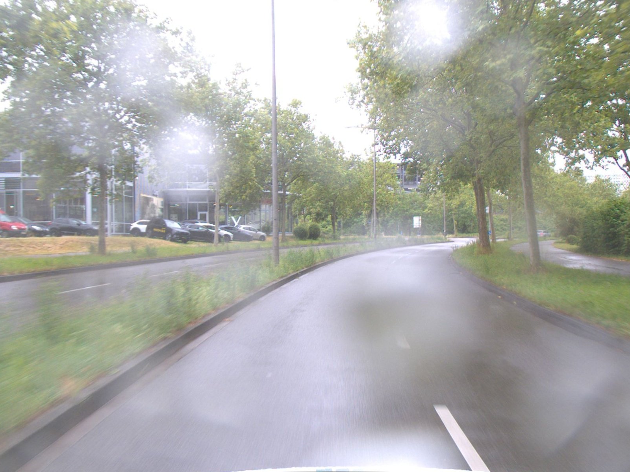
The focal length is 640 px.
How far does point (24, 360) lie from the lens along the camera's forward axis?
6204mm

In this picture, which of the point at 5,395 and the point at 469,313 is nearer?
the point at 5,395

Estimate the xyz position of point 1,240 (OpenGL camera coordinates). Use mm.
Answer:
(-16425, -207, -33858)

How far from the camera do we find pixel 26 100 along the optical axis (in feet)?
89.3

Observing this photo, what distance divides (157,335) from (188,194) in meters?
67.9

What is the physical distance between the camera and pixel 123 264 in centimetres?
2695

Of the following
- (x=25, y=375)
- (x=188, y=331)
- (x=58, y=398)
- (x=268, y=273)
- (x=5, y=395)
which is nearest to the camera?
(x=5, y=395)

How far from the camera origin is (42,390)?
5059mm

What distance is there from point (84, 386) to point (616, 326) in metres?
7.73

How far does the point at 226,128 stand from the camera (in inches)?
1832

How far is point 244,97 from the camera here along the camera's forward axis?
1749 inches

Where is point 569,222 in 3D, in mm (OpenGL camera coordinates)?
(25861, 1276, -64024)

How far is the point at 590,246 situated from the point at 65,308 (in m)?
38.5

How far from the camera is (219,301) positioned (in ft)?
37.0

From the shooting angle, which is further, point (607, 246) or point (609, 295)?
point (607, 246)

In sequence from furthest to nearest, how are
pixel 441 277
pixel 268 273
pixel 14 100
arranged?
pixel 14 100 > pixel 441 277 > pixel 268 273

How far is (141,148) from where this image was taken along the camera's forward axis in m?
34.6

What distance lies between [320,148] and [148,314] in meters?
52.5

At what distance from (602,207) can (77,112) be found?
27.2 m

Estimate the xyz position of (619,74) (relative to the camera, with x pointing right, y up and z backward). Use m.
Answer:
(5.68, 2.88, -11.69)

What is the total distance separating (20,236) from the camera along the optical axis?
38917mm

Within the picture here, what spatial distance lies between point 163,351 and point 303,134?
53844 mm

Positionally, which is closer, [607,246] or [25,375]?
[25,375]
